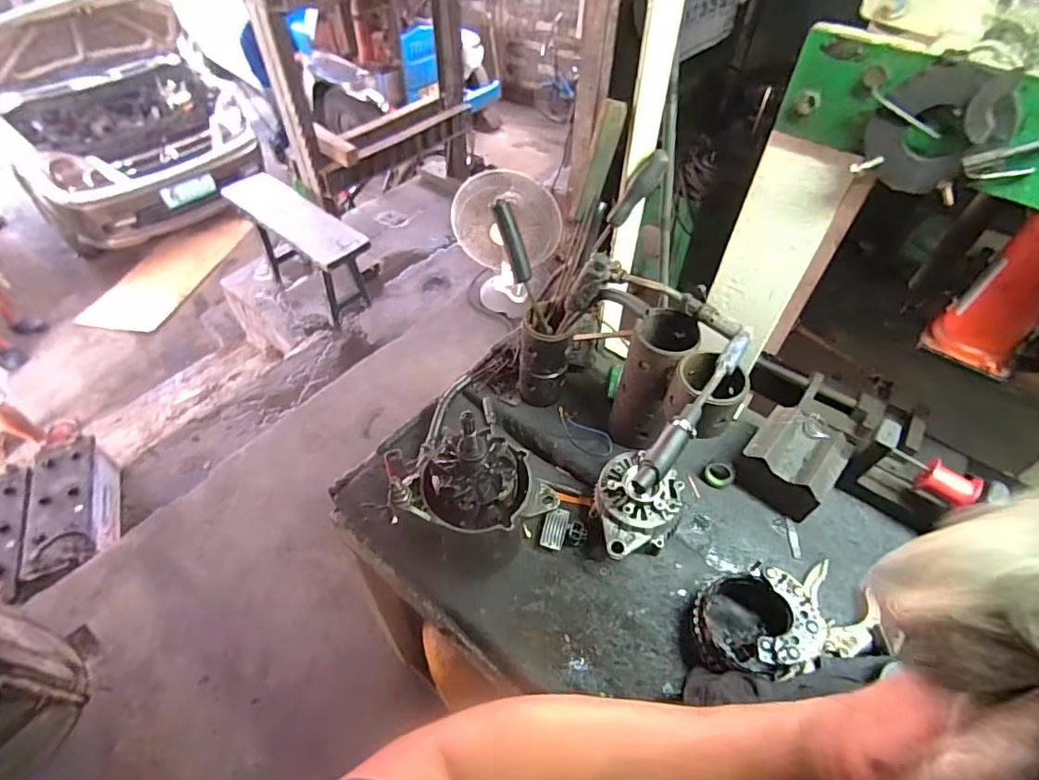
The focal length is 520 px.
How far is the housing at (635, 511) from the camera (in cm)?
74.4
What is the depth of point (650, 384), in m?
0.743
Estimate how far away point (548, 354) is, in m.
0.809
